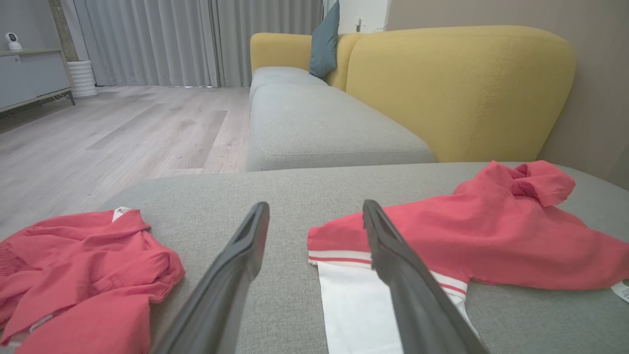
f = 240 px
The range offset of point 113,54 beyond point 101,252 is 2.77 m.
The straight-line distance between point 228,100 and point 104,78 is 1.95 m.
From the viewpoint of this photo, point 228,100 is 2.65 m away.
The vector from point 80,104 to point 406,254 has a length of 3.30 m.
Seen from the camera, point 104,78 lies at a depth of 3.08 m.
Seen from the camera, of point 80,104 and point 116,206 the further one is point 80,104.
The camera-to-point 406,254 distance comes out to 0.07 m.
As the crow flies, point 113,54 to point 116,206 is 3.90 m.
